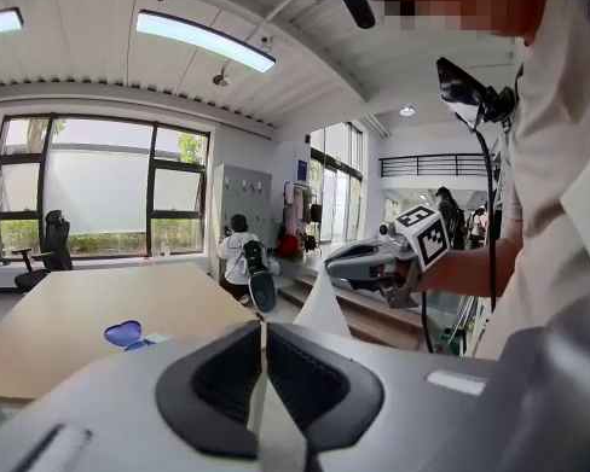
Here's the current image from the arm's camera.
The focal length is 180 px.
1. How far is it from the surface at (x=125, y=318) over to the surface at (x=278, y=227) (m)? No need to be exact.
3.6 m
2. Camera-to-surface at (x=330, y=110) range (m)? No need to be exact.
2.6 m
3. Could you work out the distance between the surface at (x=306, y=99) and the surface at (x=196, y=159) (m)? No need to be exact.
2.2 m
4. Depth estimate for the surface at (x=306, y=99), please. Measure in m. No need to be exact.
2.5 m
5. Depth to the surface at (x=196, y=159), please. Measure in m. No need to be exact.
2.9 m
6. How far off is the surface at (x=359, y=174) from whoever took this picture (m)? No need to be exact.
7.0 m
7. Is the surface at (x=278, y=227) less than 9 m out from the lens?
Yes
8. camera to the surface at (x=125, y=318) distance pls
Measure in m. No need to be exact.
0.5 m
